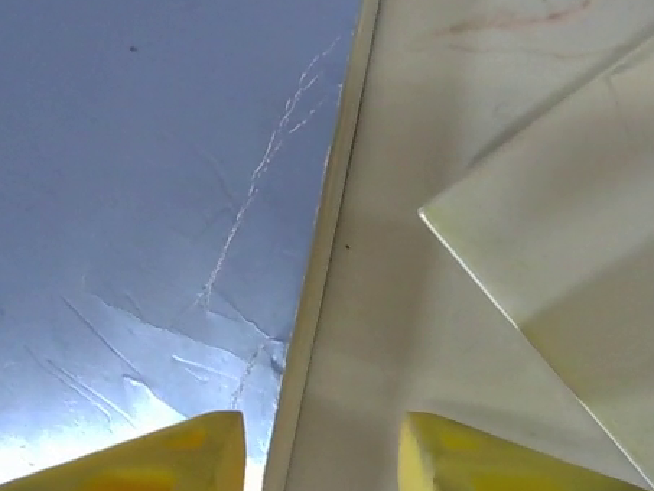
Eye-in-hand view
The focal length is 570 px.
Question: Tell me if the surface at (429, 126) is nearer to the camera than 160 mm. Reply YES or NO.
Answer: YES

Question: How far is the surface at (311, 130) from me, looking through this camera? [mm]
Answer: Depth: 88 mm.

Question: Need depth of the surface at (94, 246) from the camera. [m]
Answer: It's 0.117 m away.

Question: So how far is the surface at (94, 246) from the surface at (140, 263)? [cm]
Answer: Straight line: 1.2 cm.

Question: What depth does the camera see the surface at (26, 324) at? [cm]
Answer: Its depth is about 13.8 cm.

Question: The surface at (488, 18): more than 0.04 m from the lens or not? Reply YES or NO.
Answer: YES

